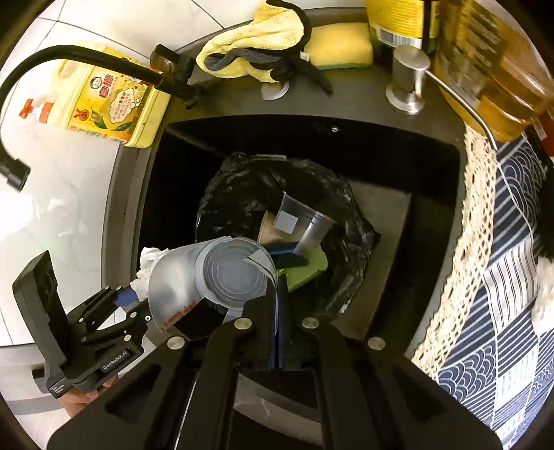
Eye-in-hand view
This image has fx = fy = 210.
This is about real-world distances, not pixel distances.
Prompt: Length of the straight line joining pixel (255, 115) and pixel (401, 216)? Tell me briefly.
Response: ~26.8cm

Prompt: Give me the direct distance from pixel (402, 154) to pixel (276, 297). Answer in a sentence.
Response: I'd say 19.6cm.

Prompt: what is distance of pixel (401, 216) to the camera
Answer in a sentence.
Response: I'd estimate 30.1cm.

Prompt: Kindly provide the distance between pixel (206, 55) and pixel (101, 162). Answer in a sentence.
Response: I get 26.2cm.

Prompt: Tell which is farther away: pixel (402, 154) or pixel (101, 162). Answer in a sentence.
Response: Pixel (101, 162) is the farther one.

Prompt: Between pixel (206, 55) and pixel (276, 297), which is further from where the shot was taken? Tell me briefly.
Response: Farther: pixel (206, 55)

Prompt: depth of pixel (255, 115)
Tell me briefly.
Response: Somewhere near 21.4cm.

